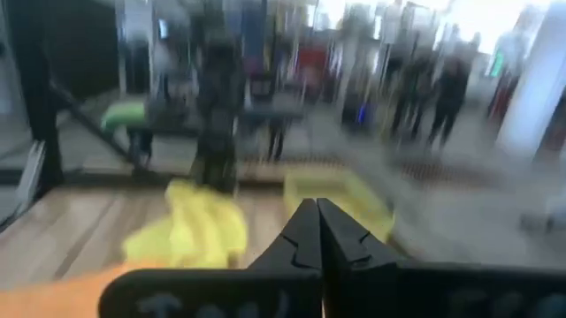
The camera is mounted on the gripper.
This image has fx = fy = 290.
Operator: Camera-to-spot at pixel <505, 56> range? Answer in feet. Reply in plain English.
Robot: The camera is 13.6 feet from the spot at pixel <505, 56>.
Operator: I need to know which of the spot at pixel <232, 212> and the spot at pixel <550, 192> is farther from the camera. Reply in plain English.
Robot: The farther one is the spot at pixel <550, 192>.
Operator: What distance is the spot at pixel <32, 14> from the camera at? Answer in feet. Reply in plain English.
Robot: Estimated at 1.7 feet.
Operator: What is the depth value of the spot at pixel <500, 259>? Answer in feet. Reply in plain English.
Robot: The spot at pixel <500, 259> sits about 6.9 feet away.
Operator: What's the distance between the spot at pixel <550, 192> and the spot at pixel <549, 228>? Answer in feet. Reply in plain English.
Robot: Around 3.9 feet.
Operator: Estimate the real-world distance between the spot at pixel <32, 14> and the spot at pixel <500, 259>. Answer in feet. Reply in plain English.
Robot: My estimate is 9.1 feet.
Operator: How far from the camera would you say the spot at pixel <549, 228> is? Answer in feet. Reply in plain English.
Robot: 8.6 feet from the camera.
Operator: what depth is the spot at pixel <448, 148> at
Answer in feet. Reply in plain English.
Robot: Looks like 14.7 feet.
